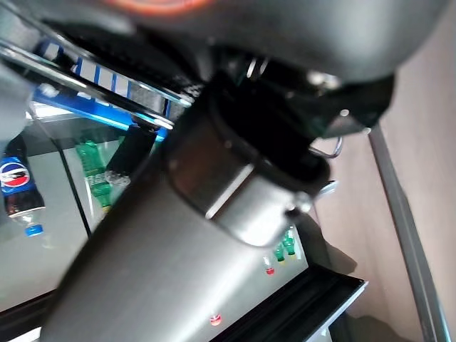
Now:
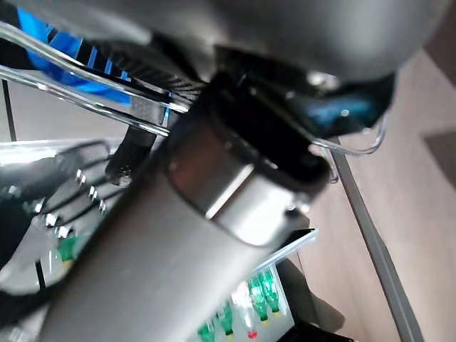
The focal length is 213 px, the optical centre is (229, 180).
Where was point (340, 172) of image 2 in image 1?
hidden
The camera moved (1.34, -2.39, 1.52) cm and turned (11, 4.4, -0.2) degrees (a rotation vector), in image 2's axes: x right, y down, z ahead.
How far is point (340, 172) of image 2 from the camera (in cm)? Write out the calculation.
In image 1: hidden, so can't triangulate
Depth by eye ≈ 88.2 cm
